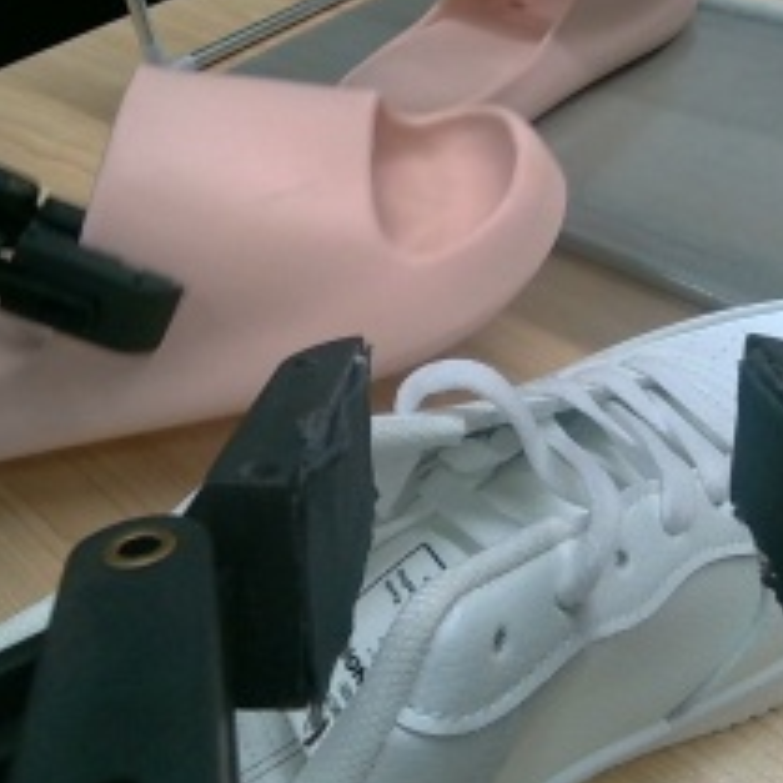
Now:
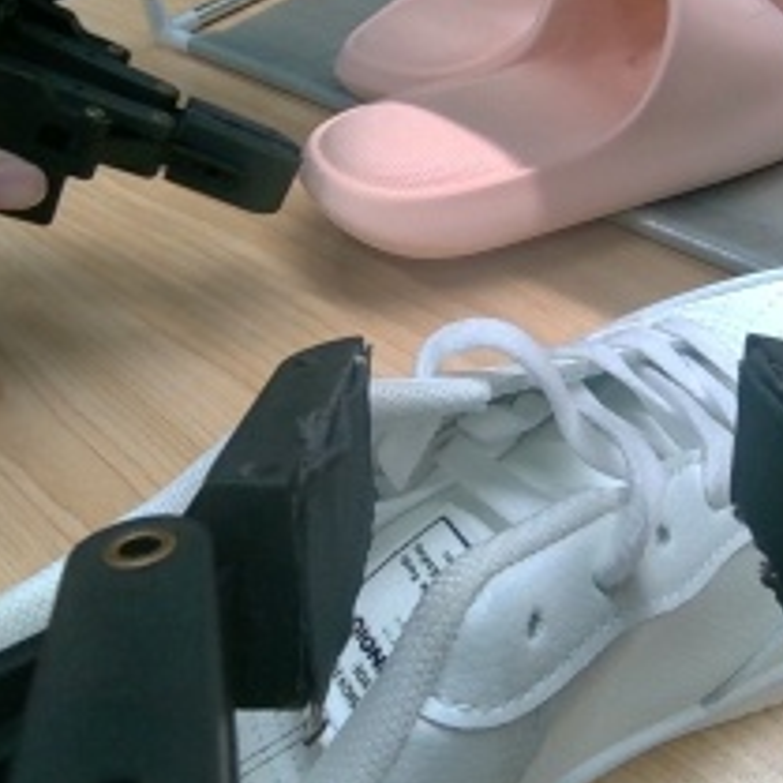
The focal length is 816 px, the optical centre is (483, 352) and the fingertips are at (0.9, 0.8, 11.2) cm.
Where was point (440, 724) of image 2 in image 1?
[414, 732]
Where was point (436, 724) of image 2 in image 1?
[410, 732]
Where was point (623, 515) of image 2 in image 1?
[583, 540]
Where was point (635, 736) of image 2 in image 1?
[604, 749]
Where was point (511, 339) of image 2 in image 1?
[484, 379]
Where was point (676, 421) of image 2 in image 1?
[638, 453]
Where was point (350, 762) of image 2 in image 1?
[332, 767]
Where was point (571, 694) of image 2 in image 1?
[535, 706]
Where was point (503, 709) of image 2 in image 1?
[472, 718]
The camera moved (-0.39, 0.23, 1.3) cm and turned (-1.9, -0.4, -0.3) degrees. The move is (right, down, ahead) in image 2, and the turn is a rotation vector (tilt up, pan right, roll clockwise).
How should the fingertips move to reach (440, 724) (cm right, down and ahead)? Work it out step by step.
Match in image 1: (414, 732)
Lens distortion: small
With the camera's turn undone = (414, 732) rotated by (1.9, 0.4, 0.3) degrees = (419, 699)
Parallax in y = 699 - 724 = -25 px
Pixels from centre = 699 - 352 = 347 px
Depth = (focal length × move down - pixels from centre × move ahead) / parallax = (816 × 0.23 - 347 × 1.3) / (-25) = (187.68 - 451.1) / (-25) = -263.42 / (-25) = 10.5 cm
Right of the camera = (x - centre x) × depth / focal length = (440 - 483) × 10.5 / 816 = -0.6 cm
Down from the camera = (y - centre y) × depth / focal length = (724 - 352) × 10.5 / 816 = 4.8 cm
Offset = (right, down, depth) - fingertips = (-0.6, 4.8, 10.5) - (0.9, 0.8, 11.2) = (-1.5, 4.0, -0.7) cm
If I closed now, would that point be between the fingertips? no
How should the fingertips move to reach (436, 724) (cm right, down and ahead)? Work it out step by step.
Match in image 1: (410, 732)
Lens distortion: small
With the camera's turn undone = (410, 732) rotated by (1.9, 0.4, 0.3) degrees = (415, 699)
Parallax in y = 699 - 724 = -25 px
Pixels from centre = 699 - 352 = 347 px
Depth = (focal length × move down - pixels from centre × move ahead) / parallax = (816 × 0.23 - 347 × 1.3) / (-25) = (187.68 - 451.1) / (-25) = -263.42 / (-25) = 10.5 cm
Right of the camera = (x - centre x) × depth / focal length = (436 - 483) × 10.5 / 816 = -0.6 cm
Down from the camera = (y - centre y) × depth / focal length = (724 - 352) × 10.5 / 816 = 4.8 cm
Offset = (right, down, depth) - fingertips = (-0.6, 4.8, 10.5) - (0.9, 0.8, 11.2) = (-1.5, 4.0, -0.7) cm
If I closed now, would that point be between the fingertips? no
